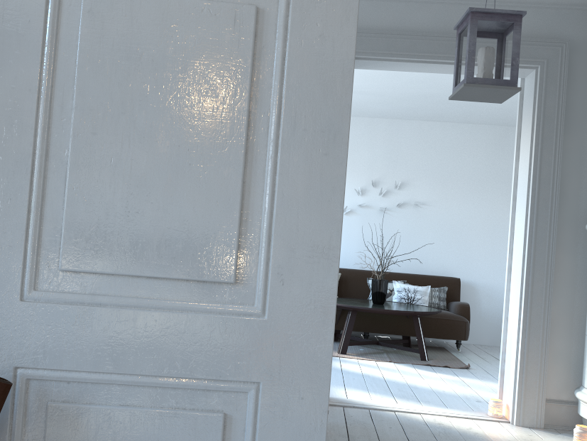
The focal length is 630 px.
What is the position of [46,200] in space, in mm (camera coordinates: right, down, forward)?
(-425, -34, 1069)

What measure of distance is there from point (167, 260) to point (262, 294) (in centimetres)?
18

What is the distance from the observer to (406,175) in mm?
8196

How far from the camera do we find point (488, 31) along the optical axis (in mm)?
2566

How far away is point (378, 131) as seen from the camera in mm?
8238

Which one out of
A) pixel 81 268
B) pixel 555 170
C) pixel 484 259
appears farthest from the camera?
pixel 484 259

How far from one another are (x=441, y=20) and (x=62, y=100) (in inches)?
144

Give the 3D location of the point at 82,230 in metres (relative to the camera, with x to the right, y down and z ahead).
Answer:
(-0.36, 0.02, 1.07)

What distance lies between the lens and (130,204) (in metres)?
1.08

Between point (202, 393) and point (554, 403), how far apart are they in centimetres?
362

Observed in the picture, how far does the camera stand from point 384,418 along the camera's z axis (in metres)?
3.95

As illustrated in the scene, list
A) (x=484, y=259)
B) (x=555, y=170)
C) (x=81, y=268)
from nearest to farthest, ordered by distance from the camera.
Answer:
(x=81, y=268)
(x=555, y=170)
(x=484, y=259)

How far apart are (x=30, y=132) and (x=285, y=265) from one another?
1.62ft

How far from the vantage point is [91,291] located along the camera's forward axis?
1.07m

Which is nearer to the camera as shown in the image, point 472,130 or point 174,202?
point 174,202

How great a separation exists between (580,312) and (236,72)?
370 centimetres

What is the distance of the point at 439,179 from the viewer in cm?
818

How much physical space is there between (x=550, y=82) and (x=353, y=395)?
2.51m

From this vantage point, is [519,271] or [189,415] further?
[519,271]

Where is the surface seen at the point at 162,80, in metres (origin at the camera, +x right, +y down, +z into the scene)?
(-0.23, -0.24, 1.09)

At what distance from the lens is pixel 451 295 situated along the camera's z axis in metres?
7.82

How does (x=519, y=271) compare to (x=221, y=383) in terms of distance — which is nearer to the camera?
(x=221, y=383)

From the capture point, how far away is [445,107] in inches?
294
